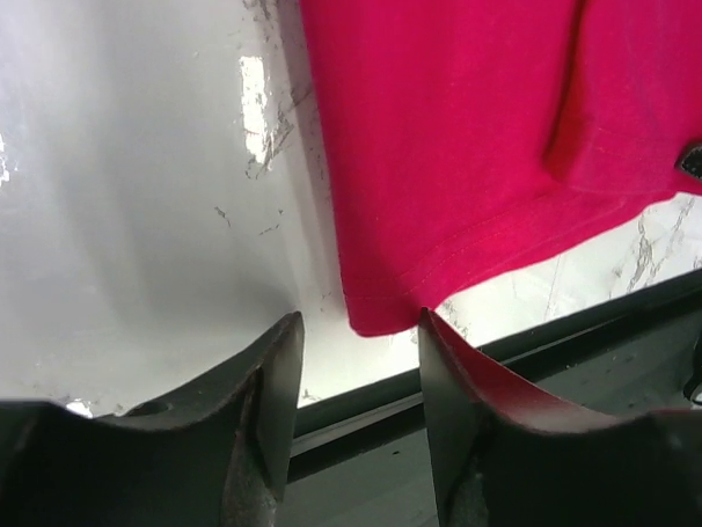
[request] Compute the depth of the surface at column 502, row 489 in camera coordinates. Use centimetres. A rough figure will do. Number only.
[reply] 6
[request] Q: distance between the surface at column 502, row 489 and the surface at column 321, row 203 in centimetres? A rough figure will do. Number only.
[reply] 10
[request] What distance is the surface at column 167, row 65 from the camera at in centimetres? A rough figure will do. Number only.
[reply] 11
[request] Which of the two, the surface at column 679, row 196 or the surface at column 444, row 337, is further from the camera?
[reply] surface at column 679, row 196
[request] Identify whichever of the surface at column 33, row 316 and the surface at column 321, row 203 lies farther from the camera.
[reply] surface at column 321, row 203
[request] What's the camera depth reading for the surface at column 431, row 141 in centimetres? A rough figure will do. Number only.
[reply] 14
